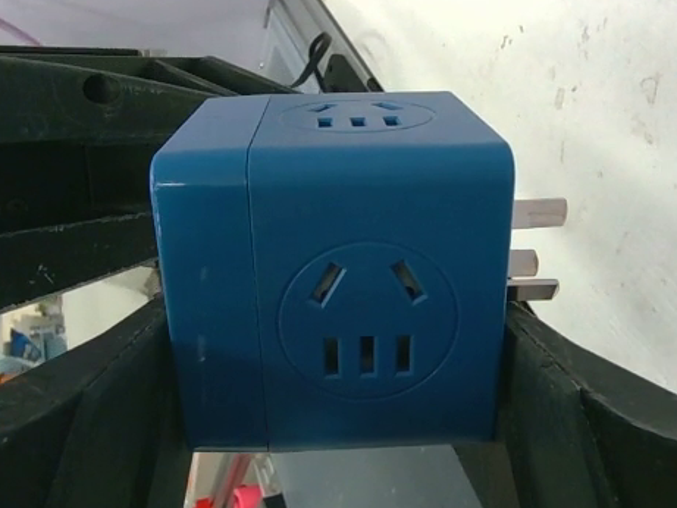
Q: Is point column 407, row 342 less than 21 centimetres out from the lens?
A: Yes
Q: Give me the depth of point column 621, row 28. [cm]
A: Close to 31.4 centimetres.
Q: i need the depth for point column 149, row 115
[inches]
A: About 6.9 inches from the camera.
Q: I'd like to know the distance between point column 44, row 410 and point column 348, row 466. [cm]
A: I get 59.3 centimetres.
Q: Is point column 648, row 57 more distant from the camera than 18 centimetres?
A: Yes
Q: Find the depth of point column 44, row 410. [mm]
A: That's 75 millimetres.
